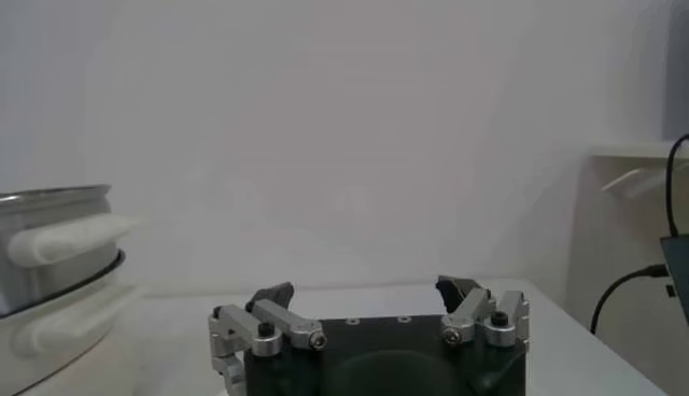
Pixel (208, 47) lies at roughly 22.3 in from the camera.
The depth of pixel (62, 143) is 23.9 in.
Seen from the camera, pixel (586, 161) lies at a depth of 22.3 in.
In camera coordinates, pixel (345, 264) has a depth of 24.8 in.
